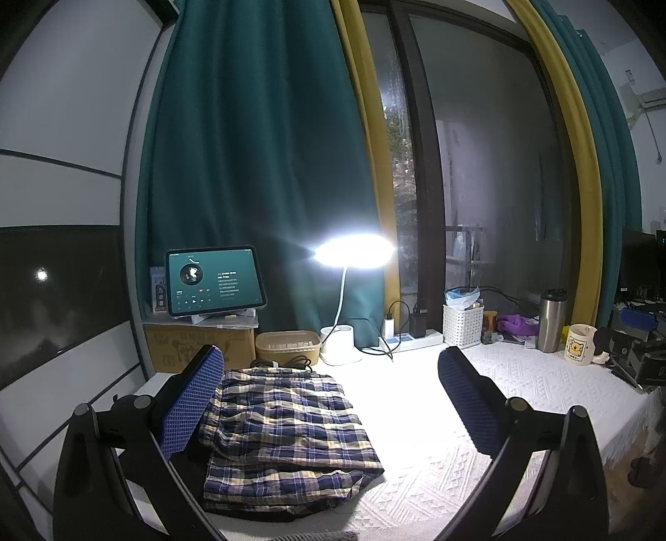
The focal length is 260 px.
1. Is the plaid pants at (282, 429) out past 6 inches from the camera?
Yes.
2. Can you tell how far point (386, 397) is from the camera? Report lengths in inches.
Roughly 17.3 inches.
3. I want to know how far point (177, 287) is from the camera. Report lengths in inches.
Roughly 19.6 inches.
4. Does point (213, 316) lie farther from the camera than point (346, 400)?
Yes.
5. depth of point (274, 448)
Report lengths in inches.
Roughly 10.9 inches.
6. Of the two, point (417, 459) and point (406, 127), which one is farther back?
Point (406, 127).
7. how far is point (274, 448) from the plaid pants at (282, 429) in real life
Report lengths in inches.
Roughly 1.3 inches.
